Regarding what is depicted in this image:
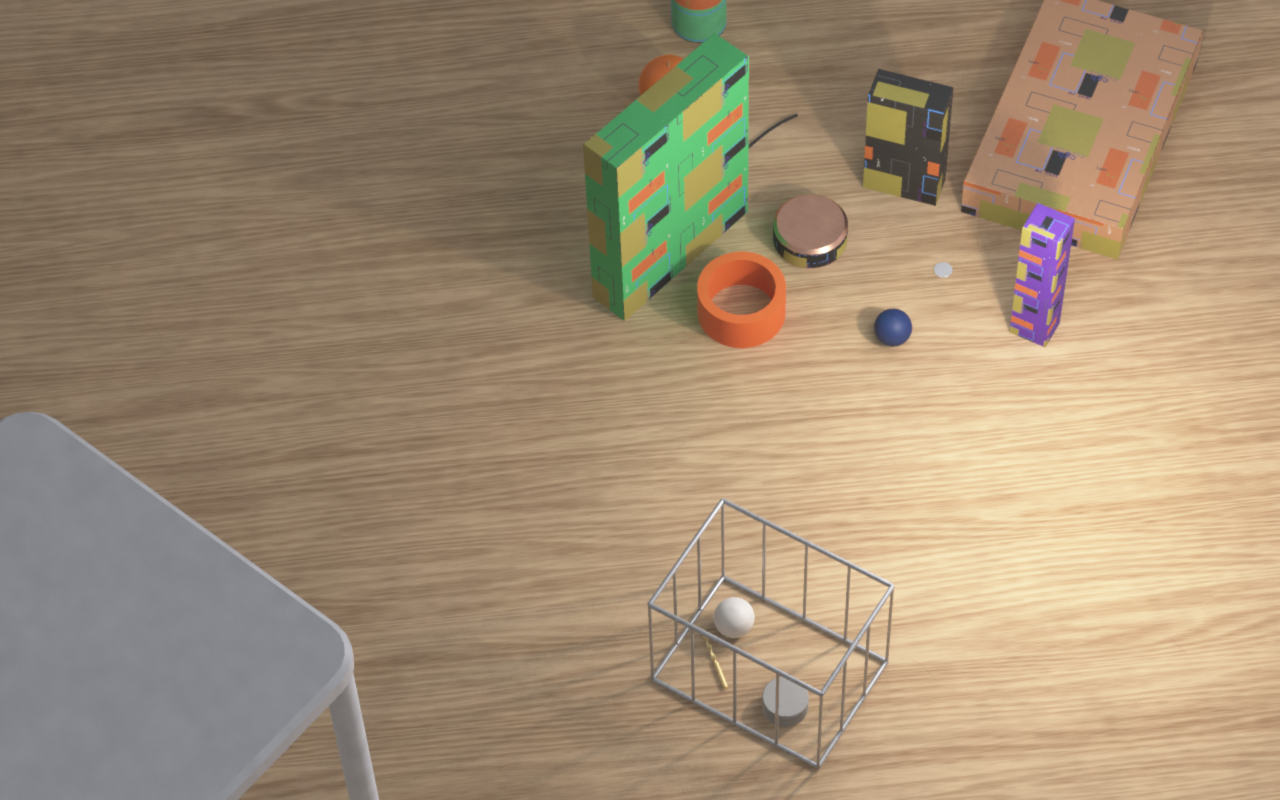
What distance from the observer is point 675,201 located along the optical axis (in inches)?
139.87

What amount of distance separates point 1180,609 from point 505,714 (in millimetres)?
720

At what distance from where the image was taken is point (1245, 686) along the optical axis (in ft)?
11.012

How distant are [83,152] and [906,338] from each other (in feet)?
3.263

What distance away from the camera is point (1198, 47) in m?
3.779

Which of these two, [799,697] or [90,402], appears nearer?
[799,697]

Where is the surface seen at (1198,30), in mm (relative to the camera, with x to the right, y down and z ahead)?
(652, -431, 3771)

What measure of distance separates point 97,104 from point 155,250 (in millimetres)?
233

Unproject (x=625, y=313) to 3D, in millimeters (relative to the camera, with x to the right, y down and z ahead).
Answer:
(-16, -97, 3622)

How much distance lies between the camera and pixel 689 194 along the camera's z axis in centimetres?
356.9

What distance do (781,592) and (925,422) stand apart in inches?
10.58

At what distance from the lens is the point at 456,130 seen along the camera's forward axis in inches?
149.27

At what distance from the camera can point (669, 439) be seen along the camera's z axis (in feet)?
11.627

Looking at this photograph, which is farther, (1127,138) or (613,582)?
(1127,138)

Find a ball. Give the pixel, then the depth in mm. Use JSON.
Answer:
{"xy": [893, 327], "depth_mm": 3572}

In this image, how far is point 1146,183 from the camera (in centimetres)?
369.9

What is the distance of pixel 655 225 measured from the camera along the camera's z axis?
3550 millimetres
